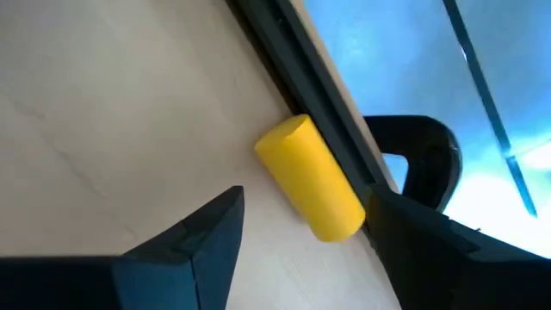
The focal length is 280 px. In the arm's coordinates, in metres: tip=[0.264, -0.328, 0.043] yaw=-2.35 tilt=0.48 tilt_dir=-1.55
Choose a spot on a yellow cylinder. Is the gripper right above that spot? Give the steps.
Yellow cylinder: at (295, 155)
Where the gripper would land: (262, 184)
Gap right in the picture ≈ 0.009 m
Gap up in the picture ≈ 0.016 m
Picture right, in the arm's axes = (cos(yaw), sin(yaw)) = (cos(-2.35), sin(-2.35)) = (-0.703, -0.711)
Picture up, in the arm's axes = (-sin(yaw), cos(yaw)) = (0.711, -0.703)
Move = gap right × picture right + gap up × picture up = 0.009 × (-0.703, -0.711) + 0.016 × (0.711, -0.703) = (0.005, -0.018) m
Goal = tip + move = (0.264, -0.328) + (0.005, -0.018) = (0.269, -0.346) m
Distance to move = √(0.005² + (-0.018)²) = 0.019 m
Lined up (within 0.02 m)? 0.019 < 0.02, so yes
